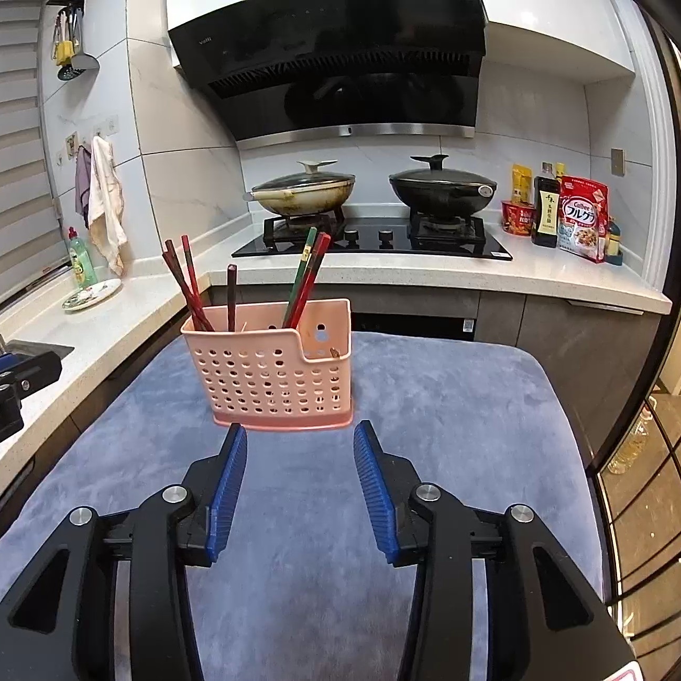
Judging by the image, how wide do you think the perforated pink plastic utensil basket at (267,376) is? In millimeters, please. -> About 178mm.
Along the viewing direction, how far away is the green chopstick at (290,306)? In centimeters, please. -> Roughly 33.4cm from the viewpoint.
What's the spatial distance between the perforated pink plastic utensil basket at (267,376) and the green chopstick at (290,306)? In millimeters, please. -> Around 82mm, point to point.
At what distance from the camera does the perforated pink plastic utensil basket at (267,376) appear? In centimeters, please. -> 35.5cm from the camera.
